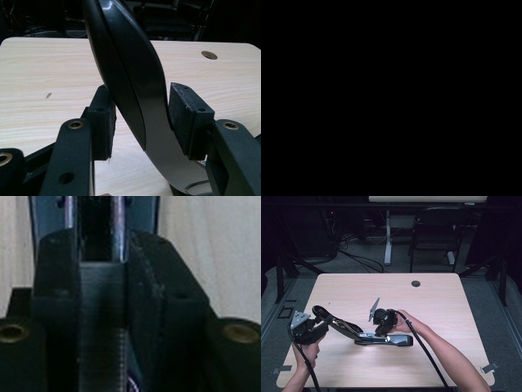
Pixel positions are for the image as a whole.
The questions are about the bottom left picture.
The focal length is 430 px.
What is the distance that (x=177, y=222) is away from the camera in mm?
164

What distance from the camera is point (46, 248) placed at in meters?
0.090

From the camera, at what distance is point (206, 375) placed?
7.4 centimetres

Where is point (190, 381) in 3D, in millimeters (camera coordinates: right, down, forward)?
(10, 15, 81)

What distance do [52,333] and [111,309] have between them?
0.085 feet

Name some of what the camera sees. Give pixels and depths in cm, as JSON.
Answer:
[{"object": "staple strip", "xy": [101, 345], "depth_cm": 9.9}]

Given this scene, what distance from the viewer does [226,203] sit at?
166 mm

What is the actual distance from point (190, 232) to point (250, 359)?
102 millimetres

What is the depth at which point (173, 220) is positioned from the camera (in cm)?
16.4

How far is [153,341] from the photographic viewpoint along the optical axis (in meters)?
0.080

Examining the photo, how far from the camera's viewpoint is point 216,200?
0.543 ft

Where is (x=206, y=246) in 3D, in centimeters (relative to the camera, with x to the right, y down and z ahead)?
(2.8, -1.8, 16.5)

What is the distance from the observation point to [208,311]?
7.7cm

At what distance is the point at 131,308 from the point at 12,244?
0.080 m
